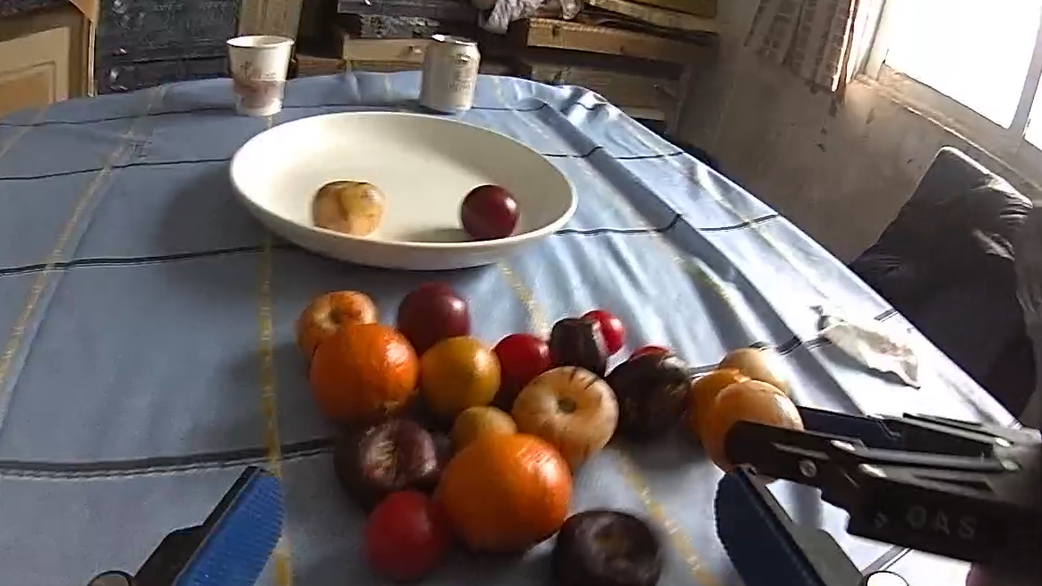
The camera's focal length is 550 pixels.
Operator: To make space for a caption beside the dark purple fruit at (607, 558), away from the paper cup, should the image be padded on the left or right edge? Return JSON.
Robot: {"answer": "right"}
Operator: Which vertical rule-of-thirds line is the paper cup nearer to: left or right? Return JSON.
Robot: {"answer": "left"}
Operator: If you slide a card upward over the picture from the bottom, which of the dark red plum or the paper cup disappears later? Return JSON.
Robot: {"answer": "the paper cup"}
